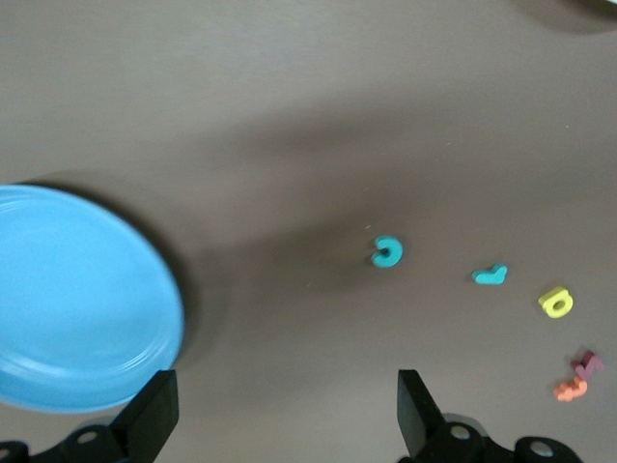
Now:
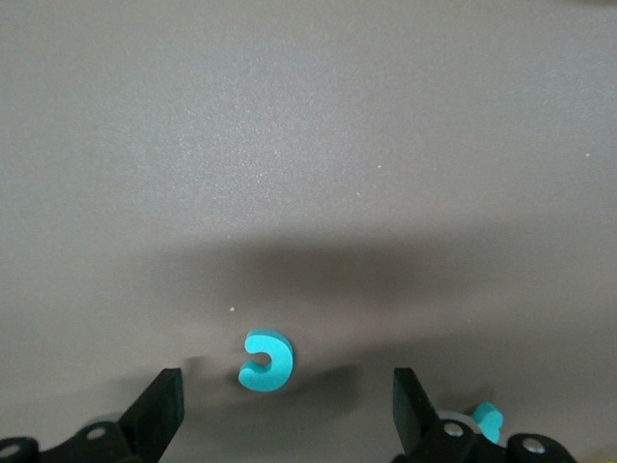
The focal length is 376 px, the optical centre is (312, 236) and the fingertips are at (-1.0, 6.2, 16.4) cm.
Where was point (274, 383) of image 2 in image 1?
[392, 262]
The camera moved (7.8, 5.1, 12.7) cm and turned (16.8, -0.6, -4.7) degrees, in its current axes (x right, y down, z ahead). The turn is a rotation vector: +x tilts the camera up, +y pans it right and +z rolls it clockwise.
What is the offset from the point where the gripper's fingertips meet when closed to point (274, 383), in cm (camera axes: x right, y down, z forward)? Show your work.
Same point in image 1: (392, 262)
Lens distortion: small
Corrected for the turn = (392, 262) rotated by (-16.8, 0.6, 4.7) degrees = (395, 386)
Shift in x = 395 - 274 = 121 px
Pixels from centre = 395 - 312 = 83 px
Depth = (focal length * move right - pixels from centre * move ahead) / shift = (376 * 7.8 - 83 * 12.7) / 121 = (2932.8 - 1054.1) / 121 = 1878.7 / 121 = 15.5 cm
Right of the camera = (x - centre x) * depth / focal length = (274 - 312) * 15.5 / 376 = -1.6 cm
Down from the camera = (y - centre y) * depth / focal length = (383 - 236) * 15.5 / 376 = 6.1 cm
Offset = (right, down, depth) - fingertips = (-1.6, 6.1, 15.5) - (-1.0, 6.2, 16.4) = (-0.6, -0.1, -0.9) cm
Would the fingertips close on that exact spot? yes
